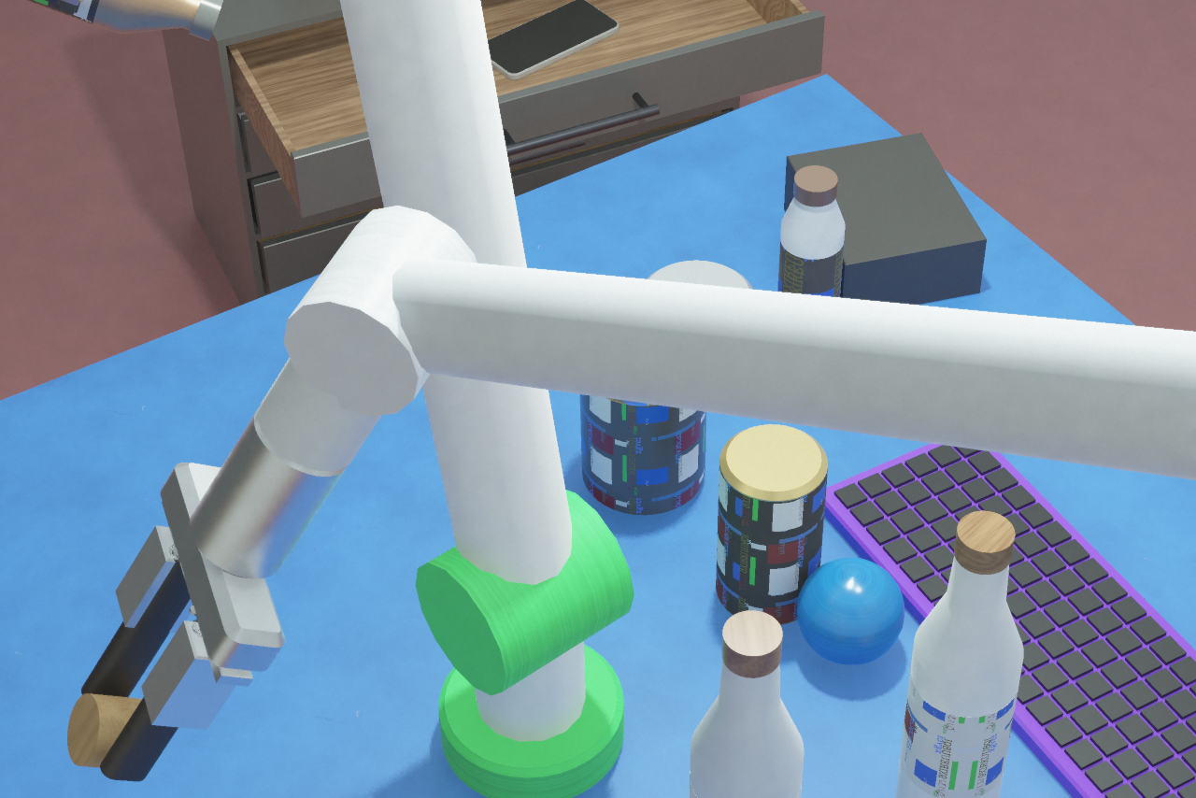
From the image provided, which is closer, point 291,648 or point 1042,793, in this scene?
point 1042,793

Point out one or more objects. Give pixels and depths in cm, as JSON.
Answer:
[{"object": "bottle", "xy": [812, 235], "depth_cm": 155.8}]

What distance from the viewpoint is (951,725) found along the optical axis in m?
1.235

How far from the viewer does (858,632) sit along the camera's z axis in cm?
136.1

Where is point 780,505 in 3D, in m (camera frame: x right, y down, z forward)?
(0.110, 0.064, 1.348)

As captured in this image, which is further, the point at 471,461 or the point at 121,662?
the point at 471,461

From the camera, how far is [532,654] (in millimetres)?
1240

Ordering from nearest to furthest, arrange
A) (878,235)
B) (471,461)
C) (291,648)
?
(471,461) < (291,648) < (878,235)

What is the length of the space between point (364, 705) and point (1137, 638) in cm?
48.1

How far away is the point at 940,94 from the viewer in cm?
289.4

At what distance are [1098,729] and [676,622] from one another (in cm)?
27.0

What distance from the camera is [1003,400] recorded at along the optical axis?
2.291ft

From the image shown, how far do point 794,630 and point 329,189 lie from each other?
90.4 centimetres

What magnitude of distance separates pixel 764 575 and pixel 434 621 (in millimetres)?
225

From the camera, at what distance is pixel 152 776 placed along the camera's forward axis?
4.431 feet

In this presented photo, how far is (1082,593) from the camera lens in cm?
142.2

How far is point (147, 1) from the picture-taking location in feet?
4.507

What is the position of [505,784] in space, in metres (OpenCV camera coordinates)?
(-0.054, 0.226, 1.314)
